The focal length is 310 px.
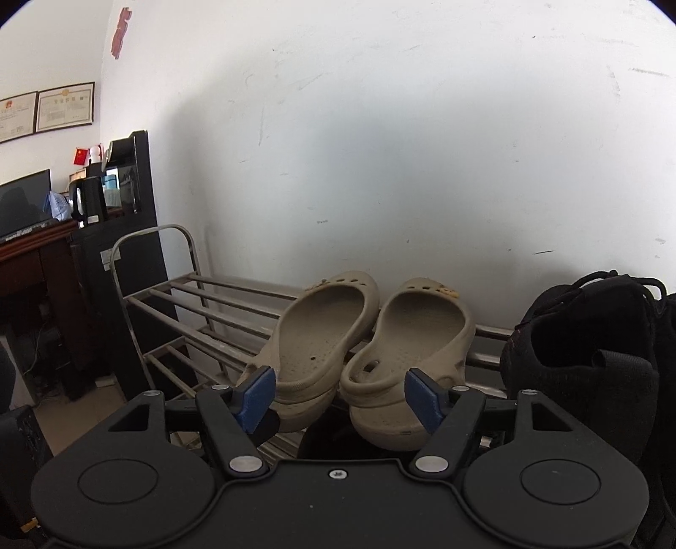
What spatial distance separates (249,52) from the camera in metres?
0.48

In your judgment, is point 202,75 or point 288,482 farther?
point 202,75

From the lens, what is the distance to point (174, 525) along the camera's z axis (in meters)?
0.04

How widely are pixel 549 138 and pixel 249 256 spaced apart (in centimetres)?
58.7

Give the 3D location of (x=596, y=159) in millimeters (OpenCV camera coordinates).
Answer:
(278, -150, 237)

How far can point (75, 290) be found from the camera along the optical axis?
0.99m

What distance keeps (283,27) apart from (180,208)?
0.58 metres

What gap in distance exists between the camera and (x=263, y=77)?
48.2cm

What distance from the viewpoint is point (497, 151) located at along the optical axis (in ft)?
1.02

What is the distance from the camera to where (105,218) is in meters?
0.83

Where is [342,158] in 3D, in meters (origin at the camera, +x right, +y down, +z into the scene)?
(0.001, -0.209, 0.445)

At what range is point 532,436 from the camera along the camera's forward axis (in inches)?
2.41

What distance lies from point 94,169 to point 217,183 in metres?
1.38

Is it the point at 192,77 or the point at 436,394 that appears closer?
the point at 436,394

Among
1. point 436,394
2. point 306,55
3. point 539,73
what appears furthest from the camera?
point 306,55

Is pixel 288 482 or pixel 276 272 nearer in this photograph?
pixel 288 482

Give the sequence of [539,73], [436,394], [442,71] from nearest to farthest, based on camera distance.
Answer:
[436,394]
[539,73]
[442,71]

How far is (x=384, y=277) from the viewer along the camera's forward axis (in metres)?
0.46

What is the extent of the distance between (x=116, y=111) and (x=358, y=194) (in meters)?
1.49

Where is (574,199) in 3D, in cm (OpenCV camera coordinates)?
(25.9, -10.8, 27.1)

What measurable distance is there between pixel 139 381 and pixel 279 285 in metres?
0.80

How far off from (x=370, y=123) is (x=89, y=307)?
1.06 metres

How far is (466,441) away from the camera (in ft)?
0.21
